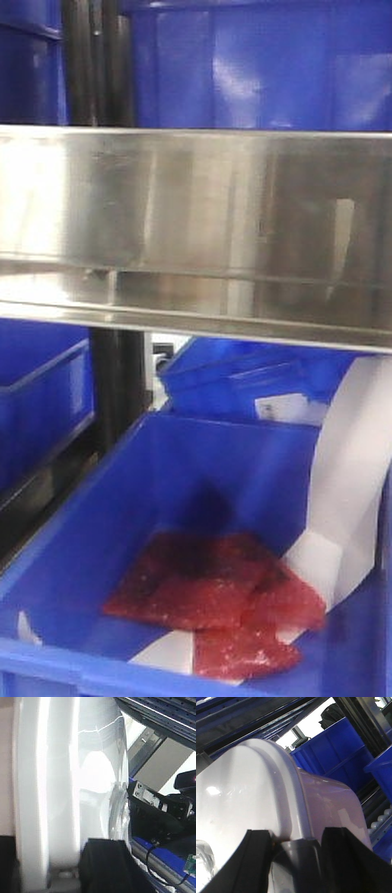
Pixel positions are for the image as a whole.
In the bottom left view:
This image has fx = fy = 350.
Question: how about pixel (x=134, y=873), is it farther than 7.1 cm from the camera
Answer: Yes.

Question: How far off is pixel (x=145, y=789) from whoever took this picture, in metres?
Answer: 0.488 m.

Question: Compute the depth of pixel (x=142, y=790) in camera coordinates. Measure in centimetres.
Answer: 48.5 cm.

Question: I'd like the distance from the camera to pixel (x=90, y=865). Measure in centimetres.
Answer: 9.8 cm.

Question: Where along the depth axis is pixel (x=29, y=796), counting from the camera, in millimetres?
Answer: 99 mm.

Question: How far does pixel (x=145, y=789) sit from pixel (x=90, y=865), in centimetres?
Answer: 39.6 cm.

